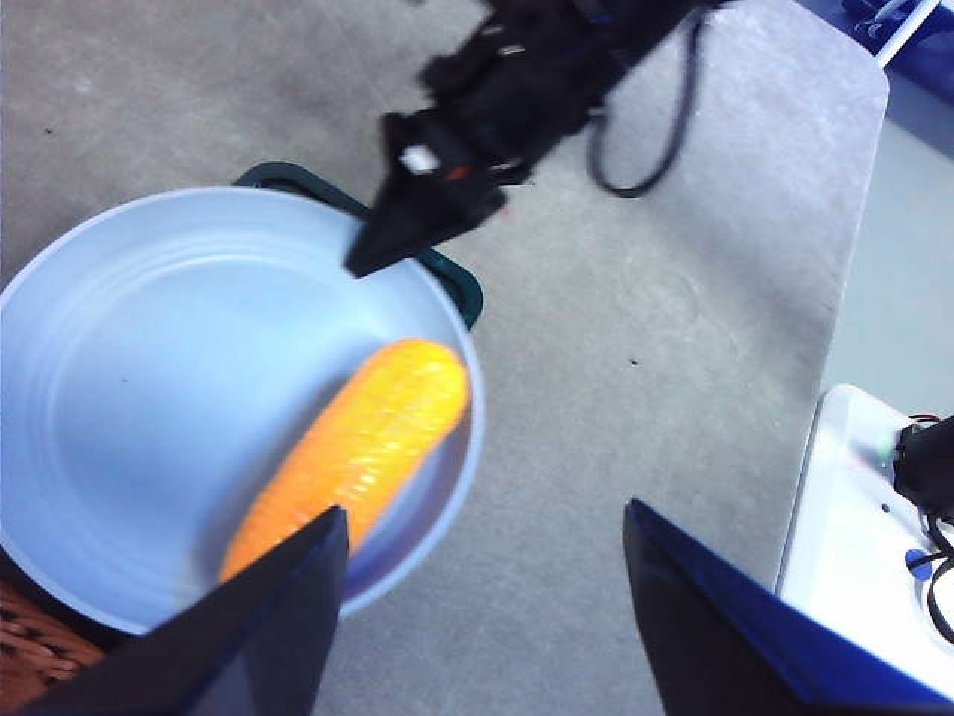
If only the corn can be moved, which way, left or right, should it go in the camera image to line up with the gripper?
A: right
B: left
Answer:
A
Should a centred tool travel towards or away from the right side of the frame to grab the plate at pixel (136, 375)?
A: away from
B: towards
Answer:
A
